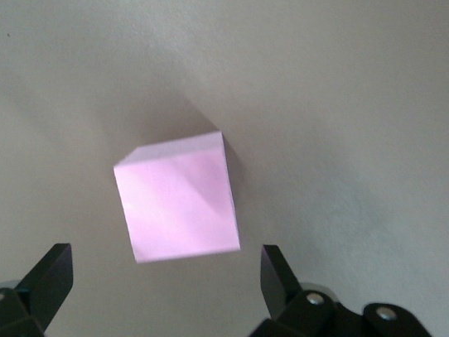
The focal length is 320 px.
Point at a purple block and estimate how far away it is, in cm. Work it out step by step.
Position in the image: (173, 184)
Opposite edges: (123, 208), (230, 190)
Size in the image = √((230 - 123)² + (208 - 190)²) = 109 px
Real size ≈ 6.3 cm
Depth = focal length × real size / size in the image = 320 × 6.3 / 109 = 18.5 cm
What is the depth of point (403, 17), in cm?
21.0
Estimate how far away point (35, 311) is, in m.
0.114
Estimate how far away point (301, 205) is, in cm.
23.9
